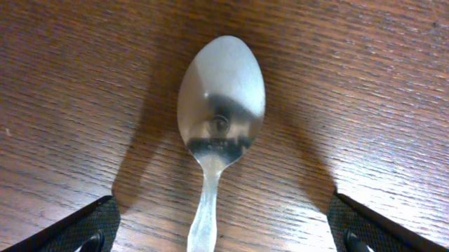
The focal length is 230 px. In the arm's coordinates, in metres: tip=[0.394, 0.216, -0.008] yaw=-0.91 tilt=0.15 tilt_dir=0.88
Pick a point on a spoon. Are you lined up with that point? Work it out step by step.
Spoon: at (222, 91)
Going straight down, the gripper lands at: (223, 203)
Offset right in the picture ≈ 0.000 m
Offset up in the picture ≈ 0.049 m
Picture right, in the arm's axes = (cos(yaw), sin(yaw)) = (cos(-0.91), sin(-0.91)) = (0.614, -0.790)
Picture up, in the arm's axes = (-sin(yaw), cos(yaw)) = (0.790, 0.614)
Move = offset right · picture right + offset up · picture up = 0.000 · (0.614, -0.790) + 0.049 · (0.790, 0.614) = (0.039, 0.030) m
New position = tip + move = (0.394, 0.216) + (0.039, 0.030) = (0.433, 0.246) m
Length of the move = √(0.039² + 0.030²) = 0.049 m
Lined up (within 0.02 m)? 0.049 ≥ 0.02, so no
